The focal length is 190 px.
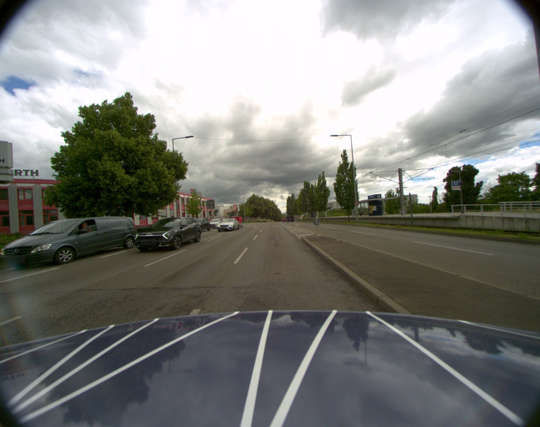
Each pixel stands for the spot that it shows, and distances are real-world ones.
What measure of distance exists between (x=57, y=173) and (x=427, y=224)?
34070mm

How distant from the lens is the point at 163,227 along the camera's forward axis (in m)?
11.0

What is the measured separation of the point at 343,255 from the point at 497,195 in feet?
118

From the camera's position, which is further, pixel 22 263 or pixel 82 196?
pixel 82 196

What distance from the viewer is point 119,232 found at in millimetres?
9937

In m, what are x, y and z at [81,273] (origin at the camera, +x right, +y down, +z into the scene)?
(-6.18, 1.89, 6.18)

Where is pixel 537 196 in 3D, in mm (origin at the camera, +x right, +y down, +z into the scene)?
(40615, -2874, 28916)

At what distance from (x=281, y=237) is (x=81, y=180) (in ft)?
47.1

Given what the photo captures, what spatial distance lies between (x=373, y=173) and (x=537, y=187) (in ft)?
81.0

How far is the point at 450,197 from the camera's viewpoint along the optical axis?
134 ft

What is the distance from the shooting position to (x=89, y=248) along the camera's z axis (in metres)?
8.30

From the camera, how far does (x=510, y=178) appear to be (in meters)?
53.7

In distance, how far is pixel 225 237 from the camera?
15.2 meters

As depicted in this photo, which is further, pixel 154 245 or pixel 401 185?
pixel 401 185

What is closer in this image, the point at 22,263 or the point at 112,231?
the point at 22,263

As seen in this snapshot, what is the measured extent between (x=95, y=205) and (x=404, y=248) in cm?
1874

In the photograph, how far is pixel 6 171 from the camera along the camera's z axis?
1534cm

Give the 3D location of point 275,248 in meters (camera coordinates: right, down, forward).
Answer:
(0.22, 1.63, 9.41)

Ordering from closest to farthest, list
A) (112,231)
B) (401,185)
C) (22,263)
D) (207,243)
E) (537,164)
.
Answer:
1. (22,263)
2. (112,231)
3. (207,243)
4. (401,185)
5. (537,164)

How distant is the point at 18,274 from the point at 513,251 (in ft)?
59.7

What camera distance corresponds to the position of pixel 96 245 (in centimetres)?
864

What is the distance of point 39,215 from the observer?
82.5 feet

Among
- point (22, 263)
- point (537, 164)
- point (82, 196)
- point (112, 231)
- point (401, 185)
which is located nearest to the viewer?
point (22, 263)
